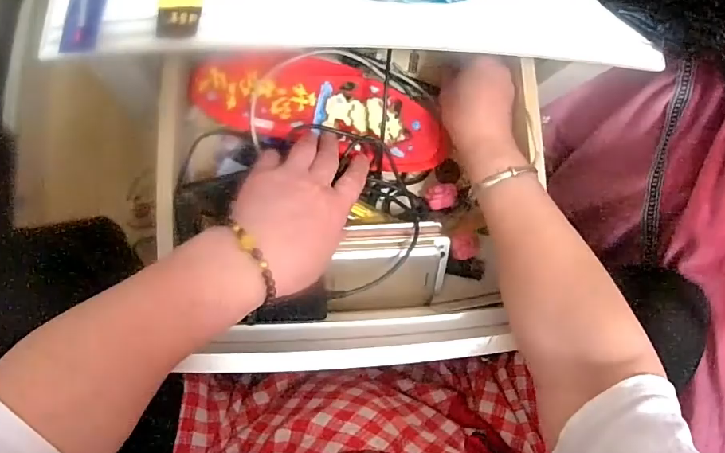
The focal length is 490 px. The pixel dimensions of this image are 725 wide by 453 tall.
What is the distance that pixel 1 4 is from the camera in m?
0.594

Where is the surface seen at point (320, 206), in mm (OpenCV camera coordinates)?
(-29, -13, 336)

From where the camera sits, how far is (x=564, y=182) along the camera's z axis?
55.2 centimetres

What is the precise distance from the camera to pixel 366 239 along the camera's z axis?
42.3 centimetres

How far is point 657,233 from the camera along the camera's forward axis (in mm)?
428

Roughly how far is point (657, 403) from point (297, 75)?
38.5cm

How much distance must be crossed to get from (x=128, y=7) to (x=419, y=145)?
0.909 ft

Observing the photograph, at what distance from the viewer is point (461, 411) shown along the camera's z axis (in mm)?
415

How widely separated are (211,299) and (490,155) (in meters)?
0.236

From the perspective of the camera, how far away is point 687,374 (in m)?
0.400

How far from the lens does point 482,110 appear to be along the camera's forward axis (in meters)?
0.387

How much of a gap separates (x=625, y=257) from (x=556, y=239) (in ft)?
0.671

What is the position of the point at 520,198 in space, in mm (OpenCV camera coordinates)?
(116, -20, 349)

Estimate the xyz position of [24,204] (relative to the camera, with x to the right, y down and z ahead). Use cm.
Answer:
(-54.1, -2.5, 65.1)

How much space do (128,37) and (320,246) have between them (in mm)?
186

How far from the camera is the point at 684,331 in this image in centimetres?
40.4

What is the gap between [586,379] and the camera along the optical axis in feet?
0.953
